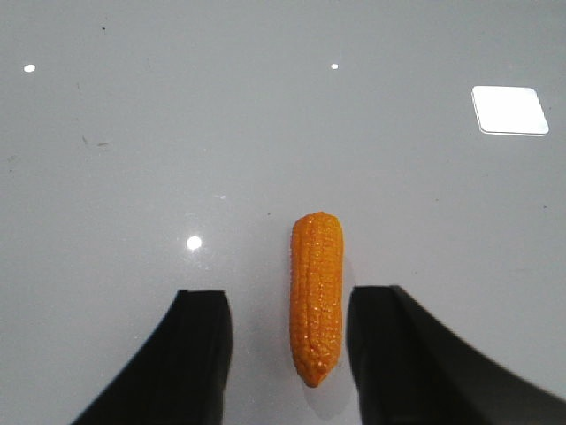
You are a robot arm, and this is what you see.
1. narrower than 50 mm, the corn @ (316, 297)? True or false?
true
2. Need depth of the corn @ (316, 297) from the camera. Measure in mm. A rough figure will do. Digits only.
319
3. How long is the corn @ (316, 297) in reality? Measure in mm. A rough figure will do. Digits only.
135
